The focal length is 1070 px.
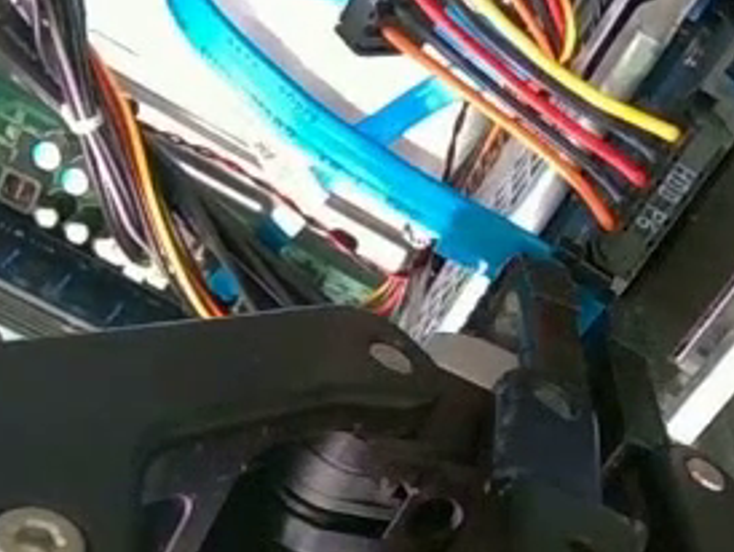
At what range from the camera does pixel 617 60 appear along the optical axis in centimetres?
15.4

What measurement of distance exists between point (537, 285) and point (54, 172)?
0.676ft

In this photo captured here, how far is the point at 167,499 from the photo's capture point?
88mm

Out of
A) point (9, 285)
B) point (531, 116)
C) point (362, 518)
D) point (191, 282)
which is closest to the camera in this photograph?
point (362, 518)

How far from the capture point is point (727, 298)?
0.156m

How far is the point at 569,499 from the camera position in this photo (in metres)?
0.094

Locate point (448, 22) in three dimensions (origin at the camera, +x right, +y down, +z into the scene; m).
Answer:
(0.011, -0.034, 0.148)

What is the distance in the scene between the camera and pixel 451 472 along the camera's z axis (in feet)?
0.353

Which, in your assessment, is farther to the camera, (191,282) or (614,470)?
(191,282)

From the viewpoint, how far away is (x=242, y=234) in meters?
0.265

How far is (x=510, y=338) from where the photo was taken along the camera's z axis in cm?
13.3

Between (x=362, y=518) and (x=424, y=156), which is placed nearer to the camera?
(x=362, y=518)

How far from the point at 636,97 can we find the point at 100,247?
0.194m

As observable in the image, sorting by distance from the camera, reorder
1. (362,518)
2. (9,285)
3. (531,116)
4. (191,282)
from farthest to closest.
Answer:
(9,285) > (191,282) > (531,116) > (362,518)

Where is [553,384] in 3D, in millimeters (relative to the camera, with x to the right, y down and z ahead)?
(21, 12, 119)

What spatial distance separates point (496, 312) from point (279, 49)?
0.185m

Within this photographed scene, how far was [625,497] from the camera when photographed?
0.124 m

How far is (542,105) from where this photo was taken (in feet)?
0.485

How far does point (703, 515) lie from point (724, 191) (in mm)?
55

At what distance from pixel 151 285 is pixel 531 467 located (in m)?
0.231

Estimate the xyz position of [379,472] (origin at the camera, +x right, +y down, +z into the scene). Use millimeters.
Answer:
(1, 20, 106)

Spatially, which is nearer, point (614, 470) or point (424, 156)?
point (614, 470)

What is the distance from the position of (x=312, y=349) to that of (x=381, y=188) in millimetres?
61
